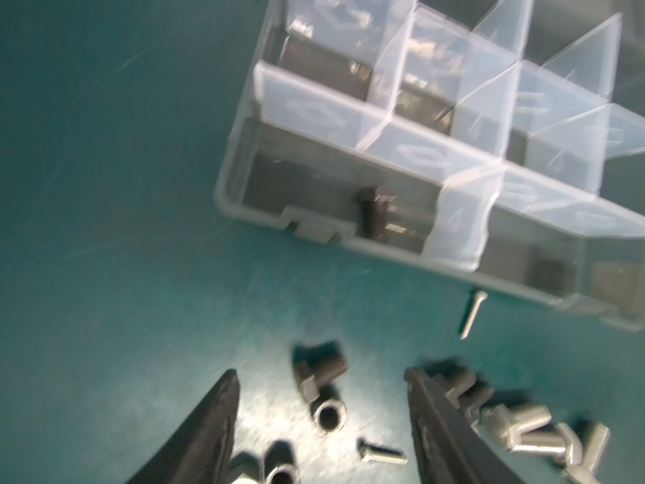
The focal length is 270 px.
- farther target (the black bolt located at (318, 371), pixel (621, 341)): pixel (621, 341)
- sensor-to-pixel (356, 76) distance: 19.7 centimetres
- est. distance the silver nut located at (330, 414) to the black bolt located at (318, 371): 3.2 centimetres
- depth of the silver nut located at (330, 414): 18.2 centimetres
